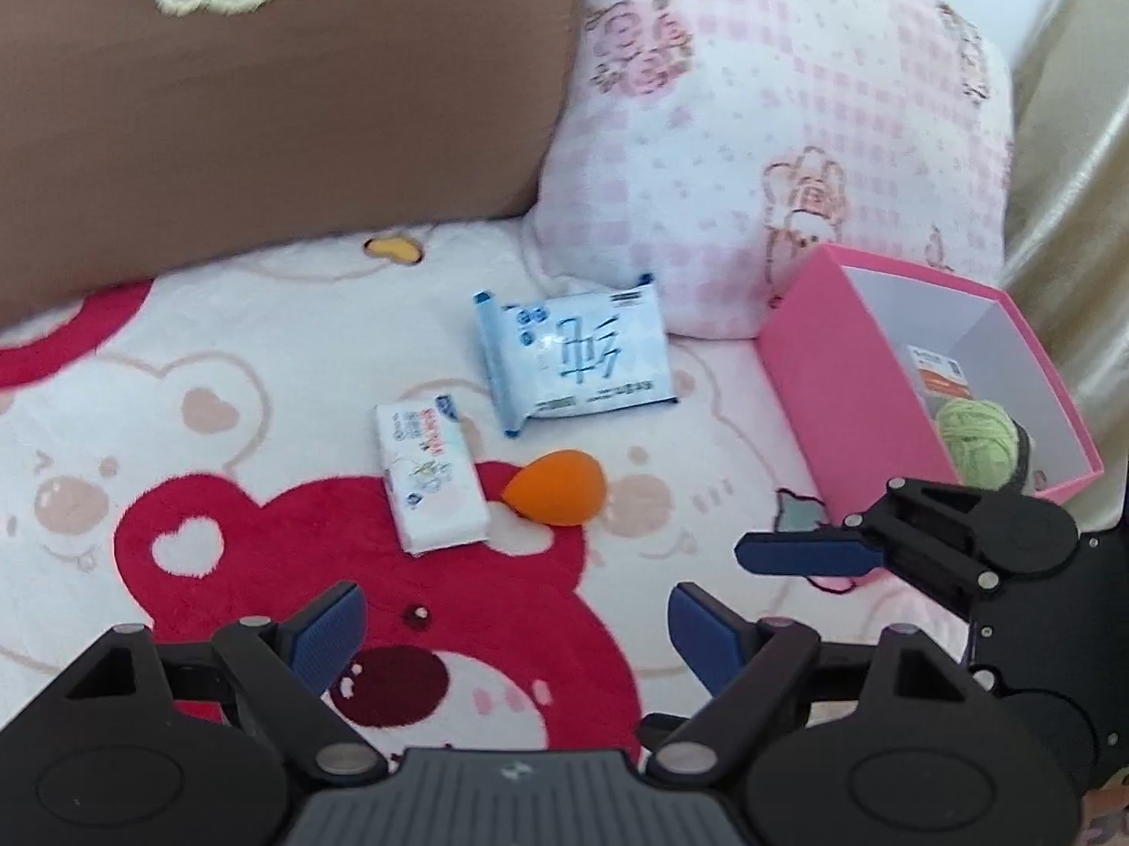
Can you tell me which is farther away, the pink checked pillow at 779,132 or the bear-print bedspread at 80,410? The pink checked pillow
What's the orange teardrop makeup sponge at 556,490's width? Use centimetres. Around 3.8 cm
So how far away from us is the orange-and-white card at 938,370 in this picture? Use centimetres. Around 40.6 cm
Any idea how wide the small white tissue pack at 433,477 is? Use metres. Around 0.046 m
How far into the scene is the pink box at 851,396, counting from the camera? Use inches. Around 12.4 in
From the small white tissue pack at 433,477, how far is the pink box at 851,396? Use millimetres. Around 255 mm
